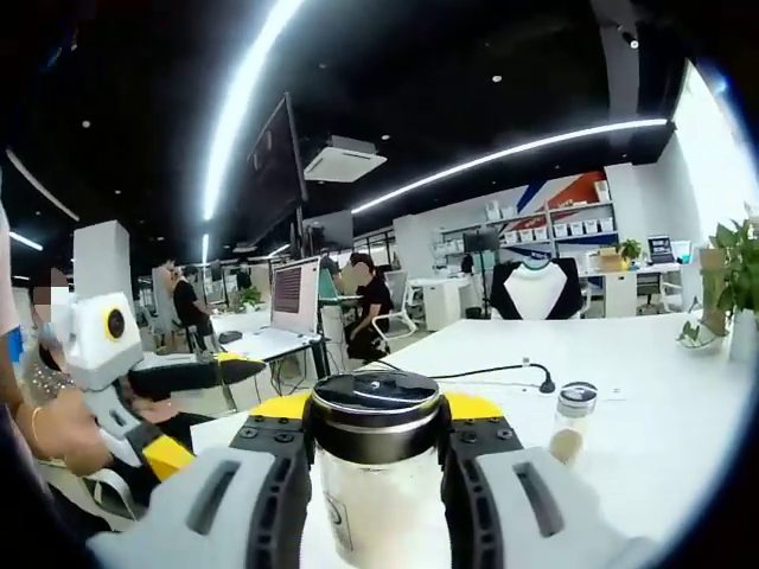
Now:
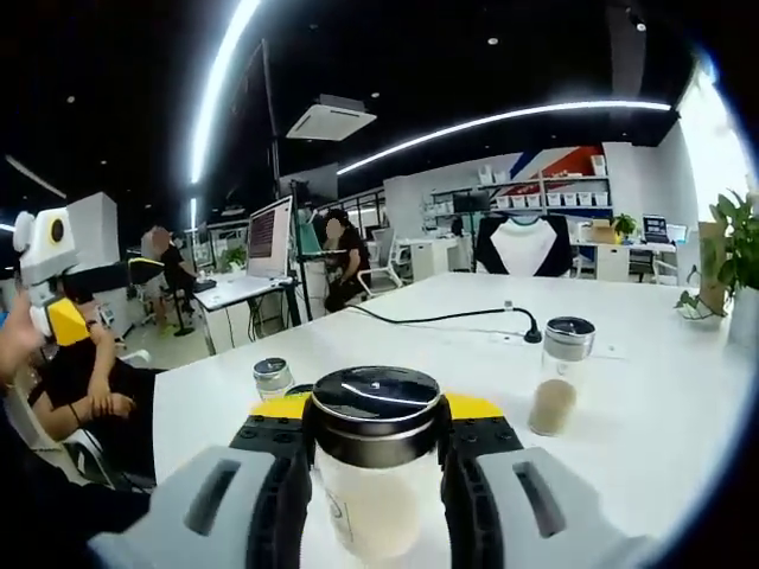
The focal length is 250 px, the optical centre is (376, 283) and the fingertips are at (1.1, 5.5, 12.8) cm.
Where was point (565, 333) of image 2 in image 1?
[574, 399]
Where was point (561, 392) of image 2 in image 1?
[571, 440]
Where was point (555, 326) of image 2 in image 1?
[566, 394]
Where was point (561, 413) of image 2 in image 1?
[571, 456]
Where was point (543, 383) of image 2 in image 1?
[556, 433]
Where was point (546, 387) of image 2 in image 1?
[558, 436]
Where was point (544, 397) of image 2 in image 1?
[557, 445]
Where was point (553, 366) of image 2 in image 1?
[564, 421]
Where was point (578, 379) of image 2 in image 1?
[585, 428]
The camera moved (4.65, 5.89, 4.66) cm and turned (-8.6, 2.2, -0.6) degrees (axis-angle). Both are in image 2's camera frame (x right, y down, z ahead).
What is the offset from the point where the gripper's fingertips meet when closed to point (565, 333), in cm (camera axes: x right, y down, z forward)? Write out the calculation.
Match in image 1: (574, 399)
Lens distortion: too large to triangulate
Depth ≈ 17.4 cm
Right of the camera ≈ 17.0 cm
Down from the camera ≈ 4.5 cm
Offset = (right, down, depth) − fingertips = (17.0, 4.5, 17.4) − (1.1, 5.5, 12.8) = (15.9, -1.0, 4.6) cm
If I closed now, would that point be between the fingertips? no
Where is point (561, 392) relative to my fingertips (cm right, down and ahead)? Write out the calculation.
Match in image 1: (571, 440)
Lens distortion: too large to triangulate
Depth ≈ 17.5 cm
Right of the camera ≈ 18.0 cm
Down from the camera ≈ 10.7 cm
Offset = (right, down, depth) − fingertips = (18.0, 10.7, 17.5) − (1.1, 5.5, 12.8) = (16.9, 5.2, 4.7) cm
If I closed now, would that point be between the fingertips? no
